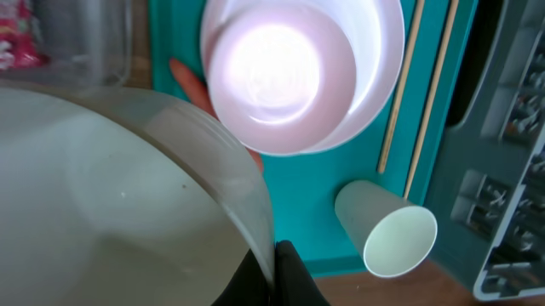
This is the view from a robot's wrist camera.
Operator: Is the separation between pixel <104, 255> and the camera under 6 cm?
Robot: No.
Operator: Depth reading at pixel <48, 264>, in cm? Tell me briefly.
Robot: The picture puts pixel <48, 264> at a depth of 12.3 cm.
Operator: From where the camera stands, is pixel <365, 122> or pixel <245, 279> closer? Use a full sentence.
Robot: Between pixel <365, 122> and pixel <245, 279>, the one that comes first in depth is pixel <245, 279>.
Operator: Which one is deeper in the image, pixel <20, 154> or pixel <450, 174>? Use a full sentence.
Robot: Of pixel <450, 174> and pixel <20, 154>, the one with the larger depth is pixel <450, 174>.
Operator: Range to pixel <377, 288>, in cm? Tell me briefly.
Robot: Looking through the camera, pixel <377, 288> is about 39.3 cm away.
